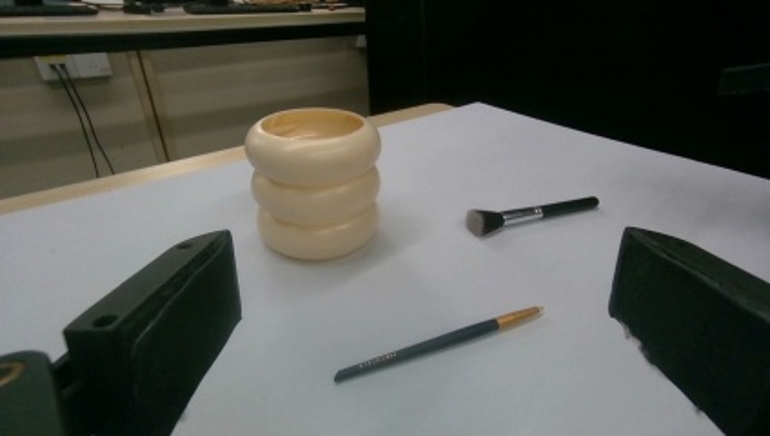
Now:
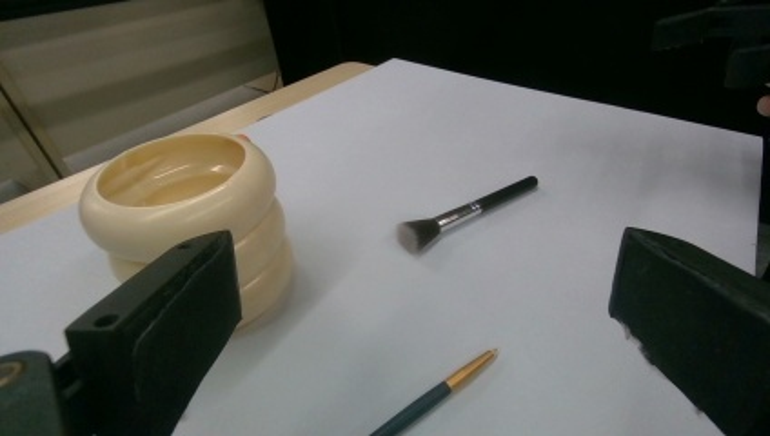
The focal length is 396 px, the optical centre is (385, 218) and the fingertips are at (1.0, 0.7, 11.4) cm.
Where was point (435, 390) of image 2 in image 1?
[486, 323]
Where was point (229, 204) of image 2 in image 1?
[344, 152]
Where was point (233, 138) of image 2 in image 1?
[354, 115]
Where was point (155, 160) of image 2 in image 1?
[293, 126]
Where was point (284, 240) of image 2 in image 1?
[374, 203]
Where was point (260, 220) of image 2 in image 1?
[363, 174]
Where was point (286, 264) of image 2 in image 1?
[372, 220]
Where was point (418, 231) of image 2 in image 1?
[485, 217]
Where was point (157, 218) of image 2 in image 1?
[295, 149]
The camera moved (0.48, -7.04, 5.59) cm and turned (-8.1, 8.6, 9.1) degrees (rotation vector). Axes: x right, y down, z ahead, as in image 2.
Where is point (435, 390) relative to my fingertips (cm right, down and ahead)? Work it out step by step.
Same point in image 1: (486, 323)
Lens distortion: small
Without the rotation = (486, 323) rotated by (8.1, -8.6, -9.1) degrees = (433, 251)
Parallax in y = 251 - 390 = -139 px
Pixels from centre = 251 - 218 = 33 px
Depth = (focal length × move down - pixels from centre × move ahead) / parallax = (396 × (-7.04) - 33 × 5.59) / (-139) = (-2787.84 - 184.47) / (-139) = -2972.31 / (-139) = 21.4 cm
Right of the camera = (x - centre x) × depth / focal length = (435 - 385) × 21.4 / 396 = 2.7 cm
Down from the camera = (y - centre y) × depth / focal length = (390 - 218) × 21.4 / 396 = 9.3 cm
From the fingertips = (right, down, depth) - fingertips = (2.7, 9.3, 21.4) - (1.0, 0.7, 11.4) = (1.7, 8.6, 10.0) cm
Would the fingertips close on that exact spot? no
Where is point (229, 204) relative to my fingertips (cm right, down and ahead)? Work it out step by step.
Same point in image 1: (344, 152)
Lens distortion: small
Without the rotation = (344, 152) rotated by (8.1, -8.6, -9.1) degrees = (265, 103)
Parallax in y = 103 - 204 = -101 px
Pixels from centre = 103 - 218 = -115 px
Depth = (focal length × move down - pixels from centre × move ahead) / parallax = (396 × (-7.04) - (-115) × 5.59) / (-101) = (-2787.84 - (-642.85)) / (-101) = -2144.99 / (-101) = 21.2 cm
Right of the camera = (x - centre x) × depth / focal length = (229 - 385) × 21.2 / 396 = -8.4 cm
Down from the camera = (y - centre y) × depth / focal length = (204 - 218) × 21.2 / 396 = -0.7 cm
From the fingertips = (right, down, depth) - fingertips = (-8.4, -0.7, 21.2) - (1.0, 0.7, 11.4) = (-9.4, -1.4, 9.8) cm
Would the fingertips close on that exact spot? no
